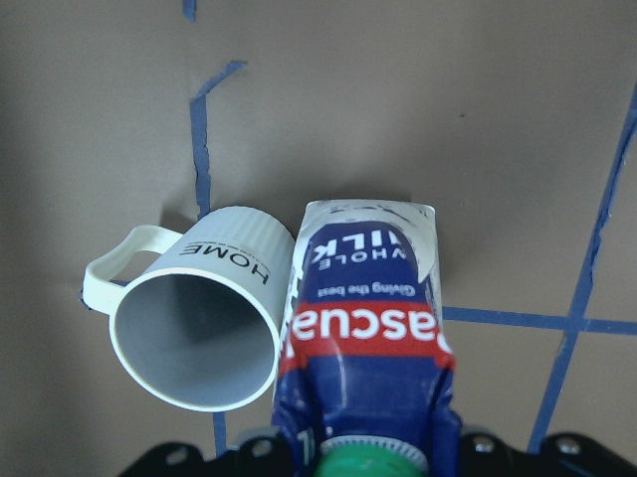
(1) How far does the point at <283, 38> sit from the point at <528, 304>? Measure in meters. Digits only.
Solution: 0.221
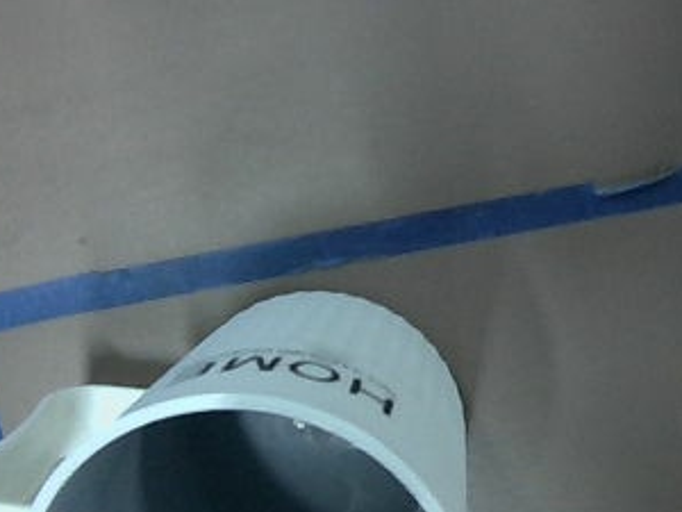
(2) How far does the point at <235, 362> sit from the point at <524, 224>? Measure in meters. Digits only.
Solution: 0.080
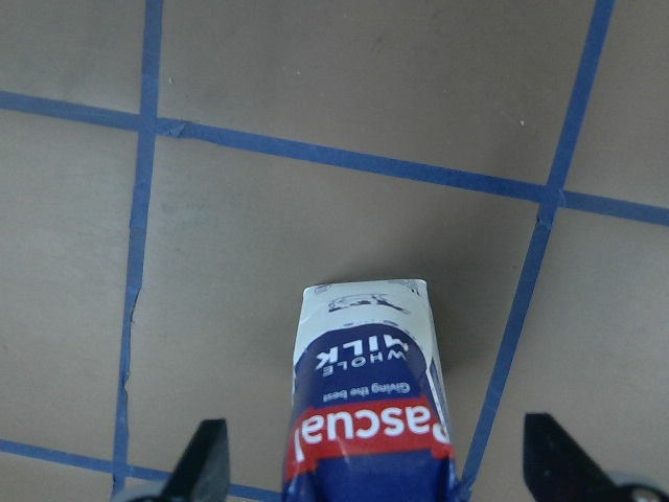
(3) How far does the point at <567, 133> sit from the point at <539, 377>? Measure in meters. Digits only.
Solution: 0.150
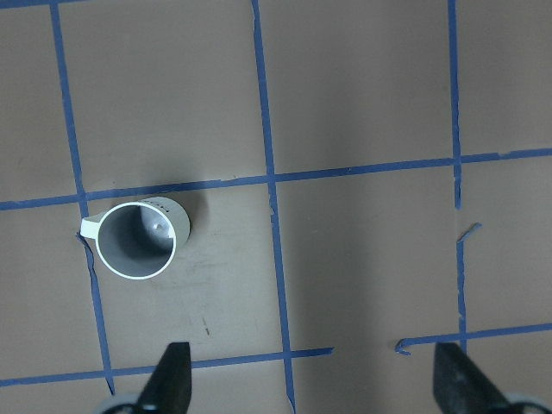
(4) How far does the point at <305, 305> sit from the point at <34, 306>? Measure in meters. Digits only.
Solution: 0.353
